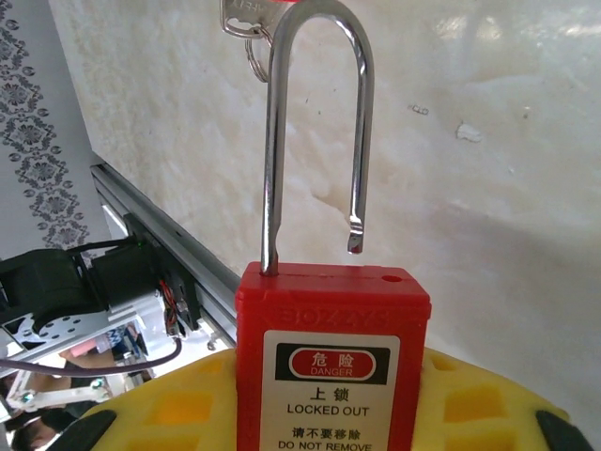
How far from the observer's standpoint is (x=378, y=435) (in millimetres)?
77

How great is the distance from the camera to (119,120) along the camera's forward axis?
380 mm

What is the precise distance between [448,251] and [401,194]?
23 millimetres

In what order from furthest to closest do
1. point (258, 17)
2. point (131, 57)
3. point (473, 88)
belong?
point (131, 57) > point (258, 17) > point (473, 88)

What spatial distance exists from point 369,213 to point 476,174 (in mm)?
44

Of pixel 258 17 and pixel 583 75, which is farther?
pixel 258 17

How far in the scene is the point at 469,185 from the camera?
101mm

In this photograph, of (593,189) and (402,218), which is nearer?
(593,189)

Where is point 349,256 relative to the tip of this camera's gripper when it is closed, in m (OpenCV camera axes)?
(0.020, -0.024, 0.059)

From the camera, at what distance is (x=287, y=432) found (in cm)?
7.7

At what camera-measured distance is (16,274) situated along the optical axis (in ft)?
1.095

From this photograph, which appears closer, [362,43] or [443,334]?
[362,43]

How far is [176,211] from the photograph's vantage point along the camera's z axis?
32.2cm

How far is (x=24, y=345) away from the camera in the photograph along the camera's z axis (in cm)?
33.0

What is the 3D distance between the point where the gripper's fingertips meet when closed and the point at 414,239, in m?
0.057

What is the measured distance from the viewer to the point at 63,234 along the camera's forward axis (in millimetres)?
644

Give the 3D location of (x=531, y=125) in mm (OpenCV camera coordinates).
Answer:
(53, -24, 85)

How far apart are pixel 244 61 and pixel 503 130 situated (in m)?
0.120

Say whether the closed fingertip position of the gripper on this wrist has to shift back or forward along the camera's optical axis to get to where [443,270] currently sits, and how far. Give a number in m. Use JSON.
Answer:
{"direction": "forward", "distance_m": 0.024}

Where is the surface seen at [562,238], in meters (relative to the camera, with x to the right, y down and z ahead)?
(0.062, 0.002, 0.087)

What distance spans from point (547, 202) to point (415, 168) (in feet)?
0.122

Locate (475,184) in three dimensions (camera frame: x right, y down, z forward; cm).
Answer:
(4.7, -1.2, 10.0)

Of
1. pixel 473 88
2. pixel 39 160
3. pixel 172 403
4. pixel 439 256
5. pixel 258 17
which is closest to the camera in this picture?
pixel 172 403

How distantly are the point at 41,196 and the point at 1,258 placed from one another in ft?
0.391

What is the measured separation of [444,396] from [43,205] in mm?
710

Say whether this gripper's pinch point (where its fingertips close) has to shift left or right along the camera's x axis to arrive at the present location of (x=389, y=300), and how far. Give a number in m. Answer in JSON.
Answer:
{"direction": "right", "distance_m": 0.017}

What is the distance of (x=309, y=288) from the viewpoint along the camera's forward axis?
0.073m
